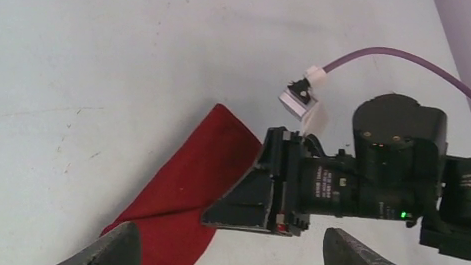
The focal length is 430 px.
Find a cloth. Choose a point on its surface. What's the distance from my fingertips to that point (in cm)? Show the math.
Where the fingertips would meet: at (228, 236), depth ≈ 14.9 cm
Cloth: at (214, 157), depth ≈ 47.8 cm
Ahead = object depth - fingertip depth = 47.8 - 14.9 = 32.9 cm
Right of the fingertips ≈ -1.9 cm
Down from the fingertips ≈ -4.8 cm
Straight-line distance = sqrt(ahead^2 + right^2 + down^2) = sqrt(32.9^2 + (-1.9)^2 + (-4.8)^2) = 33.3 cm
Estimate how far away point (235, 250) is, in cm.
48.5
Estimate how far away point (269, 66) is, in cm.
58.1
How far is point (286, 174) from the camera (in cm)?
41.2
